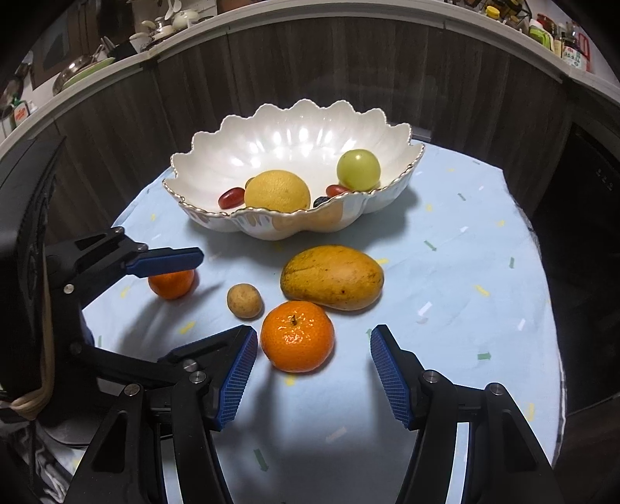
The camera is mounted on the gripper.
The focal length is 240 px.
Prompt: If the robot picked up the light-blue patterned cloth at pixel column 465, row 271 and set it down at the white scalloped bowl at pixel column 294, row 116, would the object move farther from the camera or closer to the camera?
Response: farther

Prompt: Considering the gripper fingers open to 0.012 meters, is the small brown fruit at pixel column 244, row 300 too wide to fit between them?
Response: yes

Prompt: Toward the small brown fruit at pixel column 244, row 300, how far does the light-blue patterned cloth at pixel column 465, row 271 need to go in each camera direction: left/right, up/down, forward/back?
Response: left: 0.187 meters, down: 0.020 meters, back: 0.020 meters

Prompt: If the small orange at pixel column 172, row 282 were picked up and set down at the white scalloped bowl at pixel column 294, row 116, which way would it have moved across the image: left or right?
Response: right

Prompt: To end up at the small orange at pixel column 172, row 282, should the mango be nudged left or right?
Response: left

